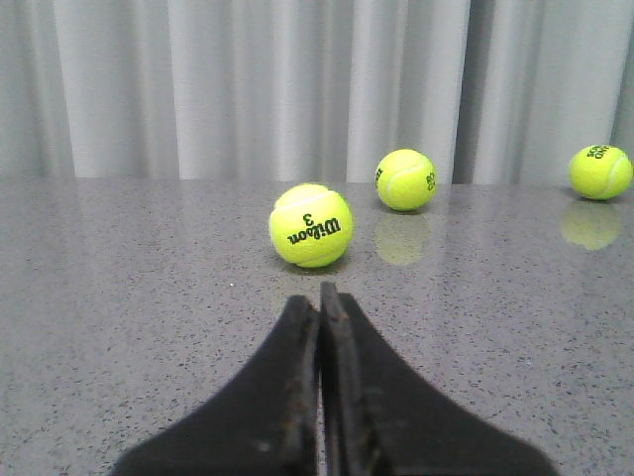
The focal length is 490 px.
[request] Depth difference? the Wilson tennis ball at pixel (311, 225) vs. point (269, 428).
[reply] Estimated 30.3cm.
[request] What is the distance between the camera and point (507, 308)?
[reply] Point (507, 308) sits about 34.0cm away.
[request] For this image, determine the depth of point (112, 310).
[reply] Close to 33.0cm.
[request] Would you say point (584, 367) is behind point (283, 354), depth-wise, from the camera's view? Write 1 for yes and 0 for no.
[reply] 1
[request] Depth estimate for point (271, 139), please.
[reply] Estimated at 66.0cm.
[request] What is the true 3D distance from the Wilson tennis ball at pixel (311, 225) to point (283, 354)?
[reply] Roughly 28.0cm in a straight line.
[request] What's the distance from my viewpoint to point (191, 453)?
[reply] It's roughly 5.6cm from the lens.
